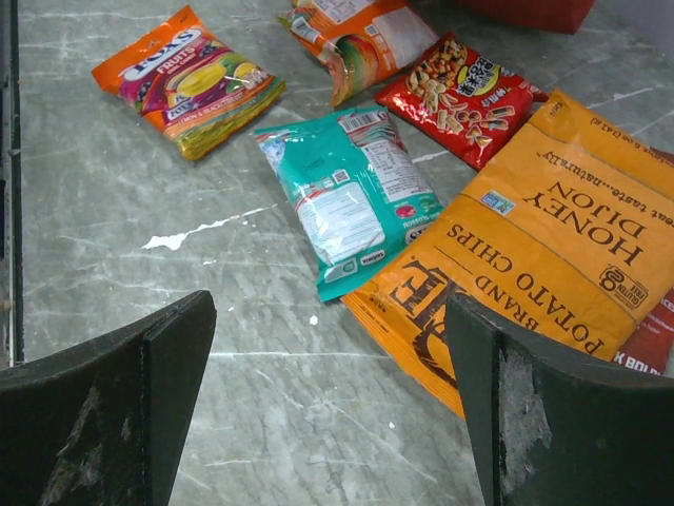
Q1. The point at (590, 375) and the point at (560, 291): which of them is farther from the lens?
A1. the point at (560, 291)

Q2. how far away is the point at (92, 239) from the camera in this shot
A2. 37.0 centimeters

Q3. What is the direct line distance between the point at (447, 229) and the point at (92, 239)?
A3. 31.2 centimeters

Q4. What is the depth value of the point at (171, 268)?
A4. 35.7 centimeters

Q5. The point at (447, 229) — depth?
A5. 33.2 centimeters

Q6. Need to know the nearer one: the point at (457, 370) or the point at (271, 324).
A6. the point at (457, 370)

